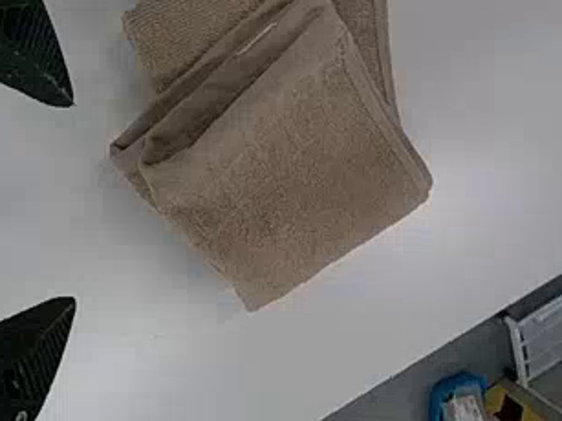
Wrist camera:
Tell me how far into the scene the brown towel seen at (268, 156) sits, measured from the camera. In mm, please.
273mm
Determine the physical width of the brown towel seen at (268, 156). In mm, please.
165mm
